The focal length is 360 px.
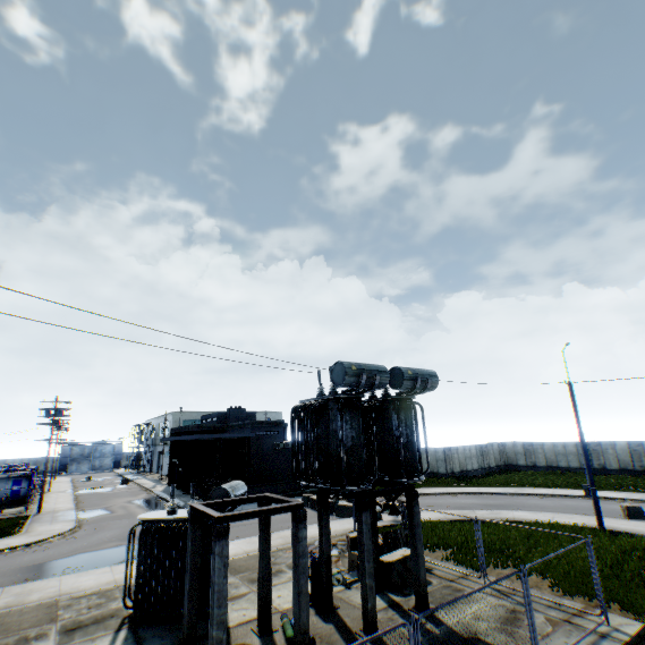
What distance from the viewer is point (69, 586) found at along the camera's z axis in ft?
46.0

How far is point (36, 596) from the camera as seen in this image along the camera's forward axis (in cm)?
1319

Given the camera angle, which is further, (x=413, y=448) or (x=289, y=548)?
(x=289, y=548)

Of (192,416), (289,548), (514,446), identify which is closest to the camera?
(289,548)

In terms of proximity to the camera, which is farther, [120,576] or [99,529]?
[99,529]

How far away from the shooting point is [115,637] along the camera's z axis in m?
10.1

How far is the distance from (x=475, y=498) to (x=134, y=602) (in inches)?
1063

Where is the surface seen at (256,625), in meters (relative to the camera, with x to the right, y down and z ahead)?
(-1.94, 9.06, 10.30)

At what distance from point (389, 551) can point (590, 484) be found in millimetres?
12239

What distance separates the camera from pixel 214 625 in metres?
7.63

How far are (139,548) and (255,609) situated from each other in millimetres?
4246

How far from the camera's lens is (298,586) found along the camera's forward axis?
29.0 feet

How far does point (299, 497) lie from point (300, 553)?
25.7 meters

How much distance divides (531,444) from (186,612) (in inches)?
1856

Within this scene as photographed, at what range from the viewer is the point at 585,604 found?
35.7 feet

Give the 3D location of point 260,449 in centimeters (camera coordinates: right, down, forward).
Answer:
(-630, 1327, 3621)

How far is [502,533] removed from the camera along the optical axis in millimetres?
17411

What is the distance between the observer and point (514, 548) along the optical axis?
16.0m

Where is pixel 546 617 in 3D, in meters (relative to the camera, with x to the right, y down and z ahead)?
(6.56, 8.72, 10.11)

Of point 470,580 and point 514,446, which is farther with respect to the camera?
point 514,446

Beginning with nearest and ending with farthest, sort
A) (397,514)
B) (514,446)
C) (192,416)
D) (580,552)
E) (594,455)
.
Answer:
(580,552) < (397,514) < (594,455) < (514,446) < (192,416)

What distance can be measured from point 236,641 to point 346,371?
8.06 meters

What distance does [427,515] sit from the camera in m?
23.3
